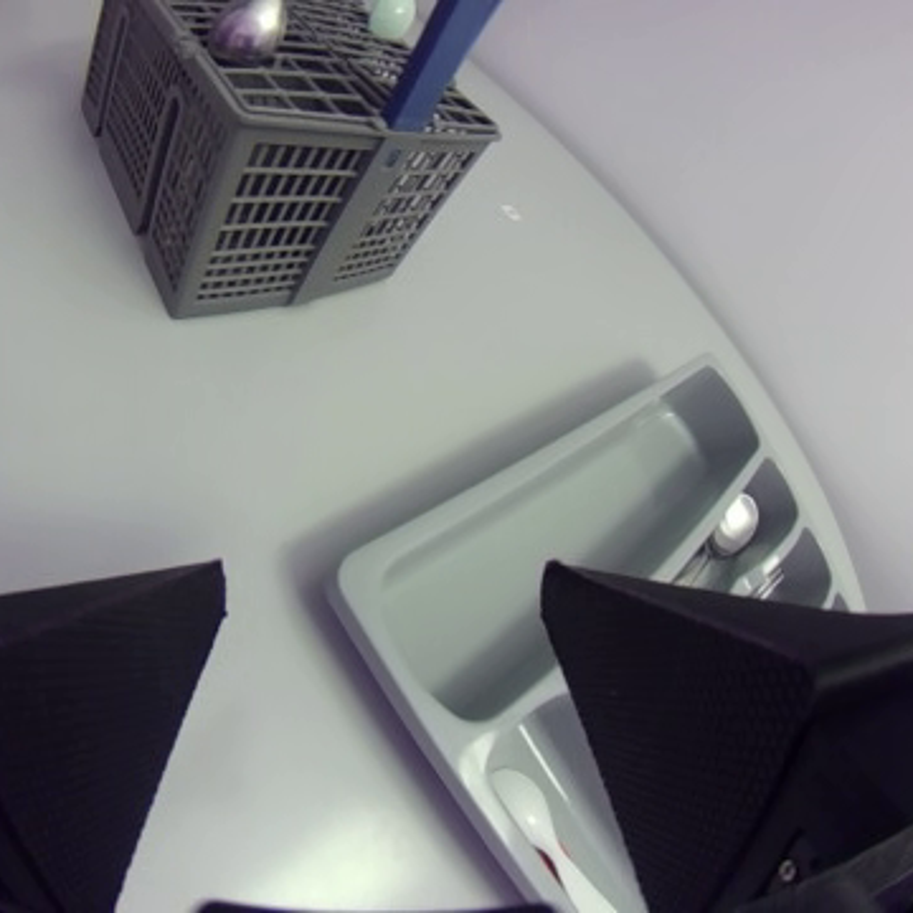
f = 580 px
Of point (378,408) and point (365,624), point (365,624) is higher.
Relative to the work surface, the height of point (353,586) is 1.3 inches.
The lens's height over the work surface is 8.6 inches.
